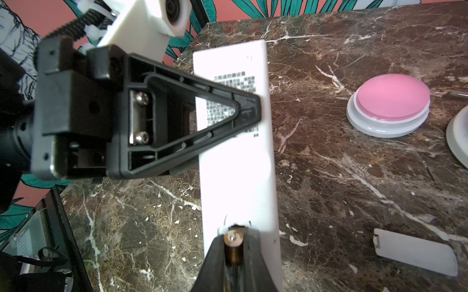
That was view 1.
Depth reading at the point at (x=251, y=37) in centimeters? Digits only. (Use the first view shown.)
46.2
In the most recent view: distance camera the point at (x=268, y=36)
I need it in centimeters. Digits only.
43.1
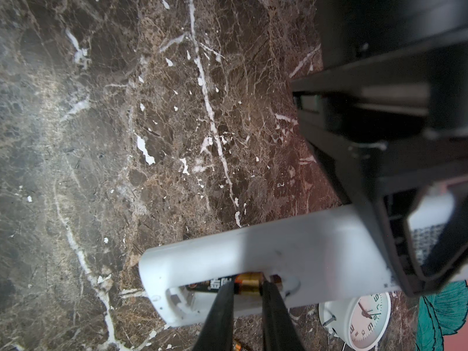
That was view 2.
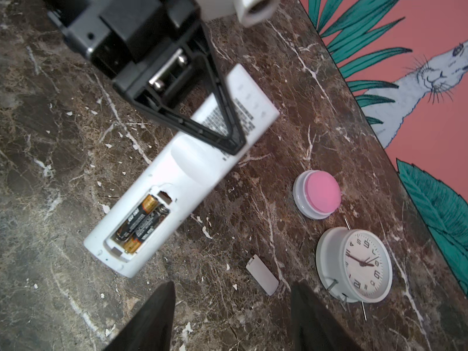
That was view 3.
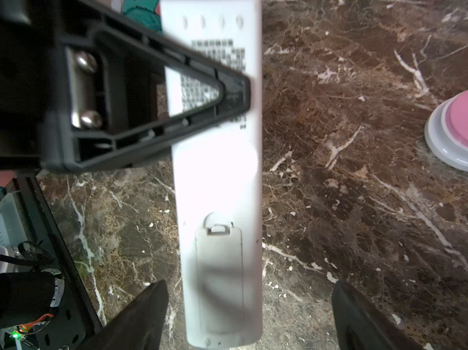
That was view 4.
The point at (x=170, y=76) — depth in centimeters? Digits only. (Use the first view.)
9.8
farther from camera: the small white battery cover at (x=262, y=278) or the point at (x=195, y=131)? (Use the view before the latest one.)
small white battery cover at (x=262, y=278)
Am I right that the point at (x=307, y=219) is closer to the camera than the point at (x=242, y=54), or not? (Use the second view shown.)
Yes.
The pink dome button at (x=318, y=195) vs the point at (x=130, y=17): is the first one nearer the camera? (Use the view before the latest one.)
No.
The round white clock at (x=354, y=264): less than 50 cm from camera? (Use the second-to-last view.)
Yes.
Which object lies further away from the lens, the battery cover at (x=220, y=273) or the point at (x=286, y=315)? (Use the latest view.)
point at (x=286, y=315)
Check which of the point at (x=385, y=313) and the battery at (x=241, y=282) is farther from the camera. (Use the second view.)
point at (x=385, y=313)
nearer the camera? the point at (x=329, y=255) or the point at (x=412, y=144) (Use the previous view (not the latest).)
point at (x=329, y=255)
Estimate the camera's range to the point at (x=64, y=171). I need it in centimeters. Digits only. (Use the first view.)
7.3
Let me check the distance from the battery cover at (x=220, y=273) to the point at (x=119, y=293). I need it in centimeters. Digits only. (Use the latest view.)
25.7
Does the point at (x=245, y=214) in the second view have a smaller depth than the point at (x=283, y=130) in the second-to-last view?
Yes.
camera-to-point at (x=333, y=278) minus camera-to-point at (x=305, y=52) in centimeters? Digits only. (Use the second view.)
-19.7
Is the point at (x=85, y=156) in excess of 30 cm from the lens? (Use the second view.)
No.
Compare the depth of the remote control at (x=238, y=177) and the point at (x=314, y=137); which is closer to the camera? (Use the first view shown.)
remote control at (x=238, y=177)
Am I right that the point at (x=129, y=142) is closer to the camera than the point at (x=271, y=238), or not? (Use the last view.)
Yes.
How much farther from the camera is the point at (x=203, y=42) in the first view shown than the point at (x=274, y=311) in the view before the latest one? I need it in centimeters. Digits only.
26.7
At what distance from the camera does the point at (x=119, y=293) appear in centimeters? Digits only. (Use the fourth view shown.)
28.4
